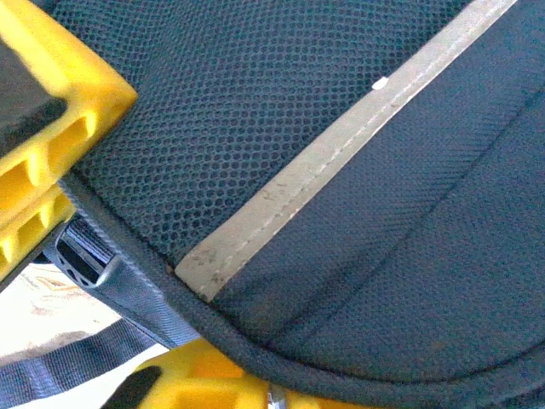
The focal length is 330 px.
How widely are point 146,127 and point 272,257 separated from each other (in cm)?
4.3

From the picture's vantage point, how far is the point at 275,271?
0.070 meters

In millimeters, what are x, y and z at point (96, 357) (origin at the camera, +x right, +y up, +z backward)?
(-108, -93, -200)

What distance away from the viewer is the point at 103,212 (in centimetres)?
7.2

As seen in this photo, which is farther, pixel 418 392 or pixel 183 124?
pixel 183 124

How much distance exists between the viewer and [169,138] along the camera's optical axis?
0.249 ft

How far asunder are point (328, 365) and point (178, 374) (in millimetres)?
29

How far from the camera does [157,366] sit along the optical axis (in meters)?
0.065

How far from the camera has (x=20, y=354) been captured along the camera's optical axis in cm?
19.8

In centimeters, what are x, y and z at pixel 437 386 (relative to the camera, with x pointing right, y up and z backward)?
(2.9, -3.2, -5.8)

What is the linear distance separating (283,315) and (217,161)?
0.036 m

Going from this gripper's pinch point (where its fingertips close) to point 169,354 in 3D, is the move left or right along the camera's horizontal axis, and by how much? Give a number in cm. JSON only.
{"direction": "left", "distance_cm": 2.3}

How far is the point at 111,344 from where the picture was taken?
0.662ft

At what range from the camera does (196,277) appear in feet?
0.228

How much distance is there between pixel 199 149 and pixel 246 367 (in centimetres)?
4.7

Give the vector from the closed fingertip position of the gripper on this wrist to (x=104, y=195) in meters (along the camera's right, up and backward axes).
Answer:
(-0.039, 0.038, 0.020)

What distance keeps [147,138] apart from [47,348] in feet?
0.636

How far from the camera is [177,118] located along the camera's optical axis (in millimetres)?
78

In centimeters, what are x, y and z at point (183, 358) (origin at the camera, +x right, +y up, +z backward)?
(-1.9, -3.2, -6.8)

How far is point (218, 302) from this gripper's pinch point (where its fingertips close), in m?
0.032

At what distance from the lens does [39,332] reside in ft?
0.659
